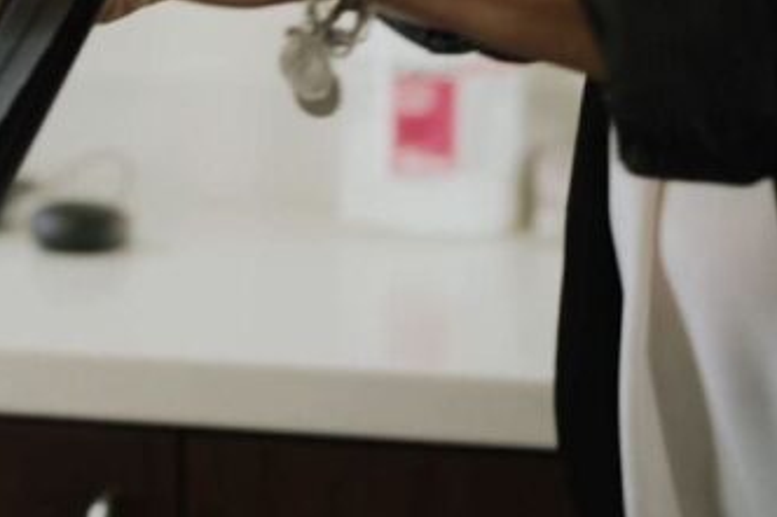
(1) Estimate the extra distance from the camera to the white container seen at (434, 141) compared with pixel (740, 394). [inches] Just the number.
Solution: 38.0
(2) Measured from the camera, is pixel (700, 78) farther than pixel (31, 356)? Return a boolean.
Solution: False
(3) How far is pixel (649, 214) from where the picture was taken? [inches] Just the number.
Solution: 43.3
